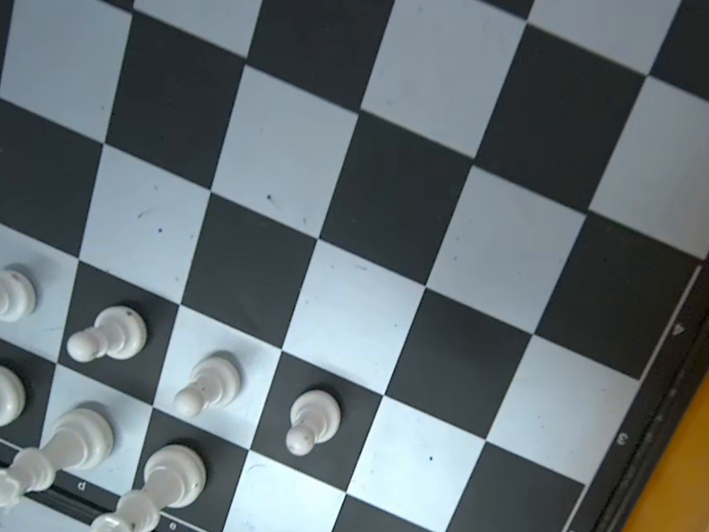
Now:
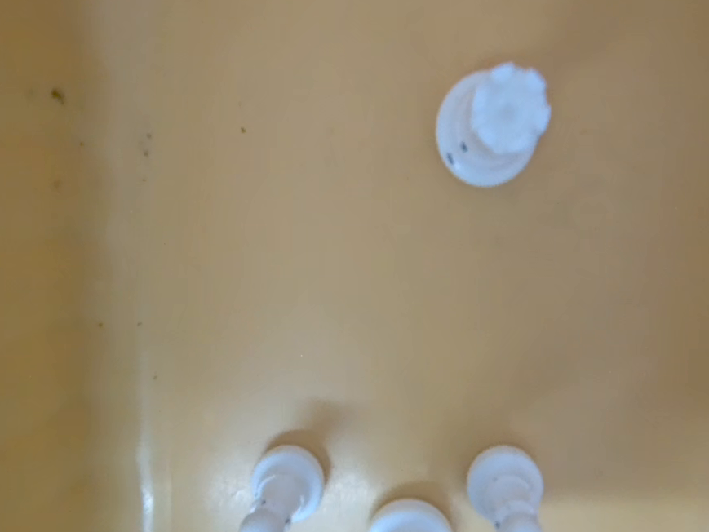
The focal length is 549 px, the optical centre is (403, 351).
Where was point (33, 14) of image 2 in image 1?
out of view
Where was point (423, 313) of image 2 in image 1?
out of view
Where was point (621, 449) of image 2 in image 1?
out of view
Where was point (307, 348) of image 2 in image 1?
out of view
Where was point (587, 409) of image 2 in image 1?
out of view
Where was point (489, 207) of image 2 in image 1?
out of view
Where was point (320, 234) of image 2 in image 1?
out of view
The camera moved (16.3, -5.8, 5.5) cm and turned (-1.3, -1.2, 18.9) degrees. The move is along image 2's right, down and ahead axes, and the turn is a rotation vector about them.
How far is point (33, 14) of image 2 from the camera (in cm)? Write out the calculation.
In image 1: out of view, so can't triangulate
Estimated depth ≈ 8.5 cm
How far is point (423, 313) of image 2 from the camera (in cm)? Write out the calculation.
In image 1: out of view, so can't triangulate
Estimated depth ≈ 11.1 cm
